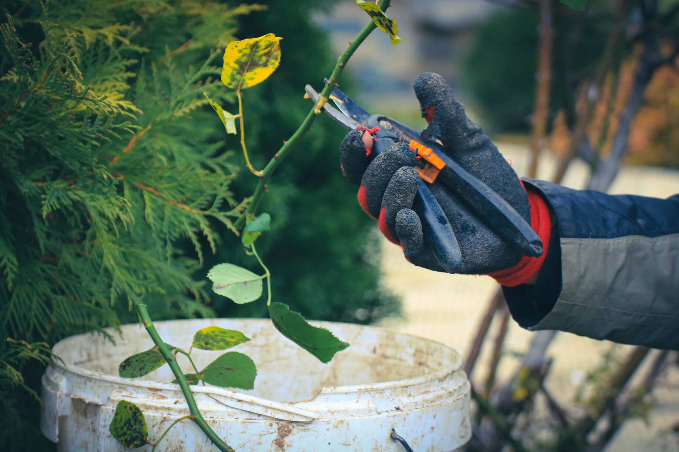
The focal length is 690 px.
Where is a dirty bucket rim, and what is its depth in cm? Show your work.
Pixel: (230, 392)
Edges: (53, 365), (457, 368)
Apparent span = sqrt((457 - 53)^2 + (368 - 365)^2) = 404 px
Actual span: about 26.7 cm
Distance from the camera = focal length * actual span / apparent span = 690 * 26.7 / 404 = 45.6 cm
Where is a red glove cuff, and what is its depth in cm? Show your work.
Pixel: (544, 235)
Edges: (513, 286), (545, 200)
Apparent span = sqrt((545 - 513)^2 + (286 - 200)^2) = 92 px
Actual span: about 7.5 cm
Distance from the camera = focal length * actual span / apparent span = 690 * 7.5 / 92 = 56.2 cm
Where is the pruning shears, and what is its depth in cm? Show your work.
Pixel: (437, 175)
Edges: (307, 85), (539, 254)
Apparent span = sqrt((539 - 307)^2 + (254 - 85)^2) = 287 px
Actual span: about 21.2 cm
Distance from the camera = focal length * actual span / apparent span = 690 * 21.2 / 287 = 51.0 cm
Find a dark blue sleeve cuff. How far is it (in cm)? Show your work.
Pixel: (539, 292)
Edges: (520, 325), (558, 229)
Apparent span = sqrt((558 - 520)^2 + (325 - 229)^2) = 103 px
Actual span: about 8.6 cm
Distance from the camera = focal length * actual span / apparent span = 690 * 8.6 / 103 = 57.6 cm
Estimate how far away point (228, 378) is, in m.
0.495
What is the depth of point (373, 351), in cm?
60.2
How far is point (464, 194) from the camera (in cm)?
51.5
